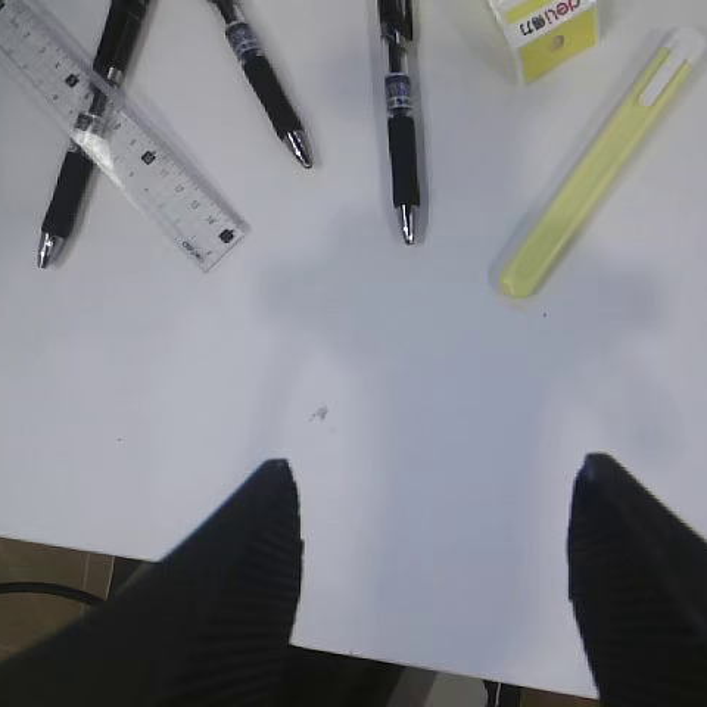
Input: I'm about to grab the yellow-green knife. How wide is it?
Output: 1.6 cm.
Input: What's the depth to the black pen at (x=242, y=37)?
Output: 32.2 cm.
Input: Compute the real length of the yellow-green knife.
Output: 12.8 cm.
